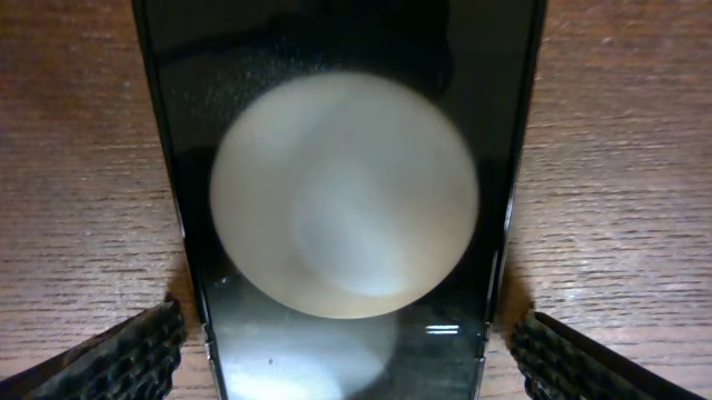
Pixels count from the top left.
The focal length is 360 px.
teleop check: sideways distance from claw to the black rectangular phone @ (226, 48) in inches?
left by 1 inch
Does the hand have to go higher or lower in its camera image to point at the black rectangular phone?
up
